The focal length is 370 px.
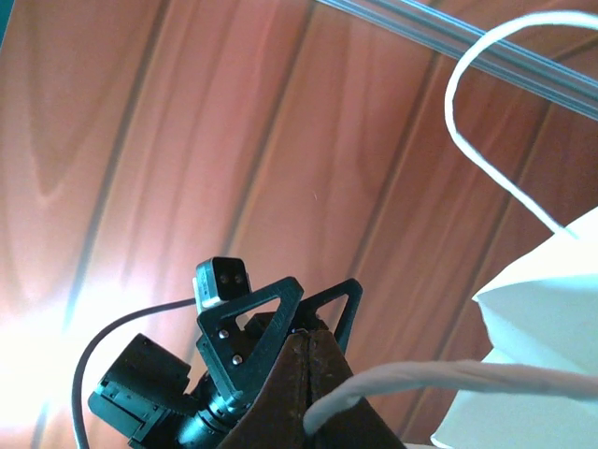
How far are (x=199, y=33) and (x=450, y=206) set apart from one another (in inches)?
18.72

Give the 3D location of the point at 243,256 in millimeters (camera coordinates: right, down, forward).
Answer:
(-92, 46, 589)

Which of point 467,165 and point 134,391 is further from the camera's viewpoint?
point 467,165

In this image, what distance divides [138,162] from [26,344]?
353mm

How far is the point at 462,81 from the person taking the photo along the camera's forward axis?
572 millimetres

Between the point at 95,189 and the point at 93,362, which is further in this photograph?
the point at 93,362

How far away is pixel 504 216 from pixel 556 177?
109mm

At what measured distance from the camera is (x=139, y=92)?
1.759ft

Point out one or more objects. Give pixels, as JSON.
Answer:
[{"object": "white cord handle", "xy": [411, 379]}]

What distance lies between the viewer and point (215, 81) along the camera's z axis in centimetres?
54.2

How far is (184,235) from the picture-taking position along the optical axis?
575 millimetres

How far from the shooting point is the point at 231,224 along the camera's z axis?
0.579m

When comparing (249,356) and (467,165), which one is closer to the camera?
(249,356)

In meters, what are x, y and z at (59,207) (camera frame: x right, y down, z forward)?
(-0.370, -0.032, 0.554)

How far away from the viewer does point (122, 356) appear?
0.298 meters

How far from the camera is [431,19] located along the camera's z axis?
0.527m

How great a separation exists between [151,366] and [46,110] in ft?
1.449

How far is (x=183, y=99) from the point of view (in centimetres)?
54.3
